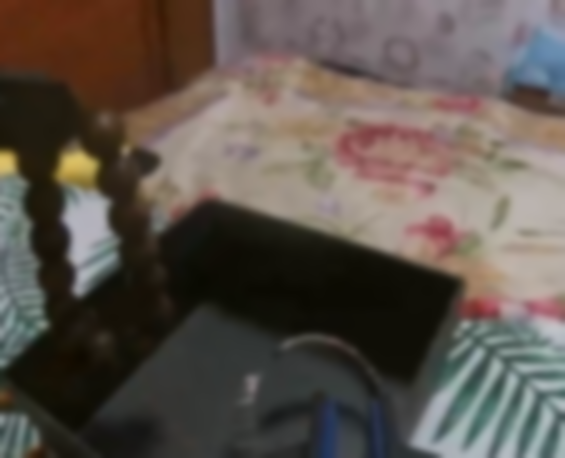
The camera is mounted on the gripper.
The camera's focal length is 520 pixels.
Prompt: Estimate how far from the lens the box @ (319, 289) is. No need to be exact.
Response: Estimated at 221 mm.

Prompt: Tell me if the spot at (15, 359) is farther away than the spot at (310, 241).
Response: no

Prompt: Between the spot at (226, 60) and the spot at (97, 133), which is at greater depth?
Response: The spot at (226, 60) is deeper.

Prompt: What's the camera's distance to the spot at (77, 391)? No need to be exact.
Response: Maybe 194 mm.

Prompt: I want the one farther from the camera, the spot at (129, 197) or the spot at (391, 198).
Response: The spot at (391, 198) sits farther back.

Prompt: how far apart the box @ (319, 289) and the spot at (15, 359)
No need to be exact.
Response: Estimated: 129 mm.

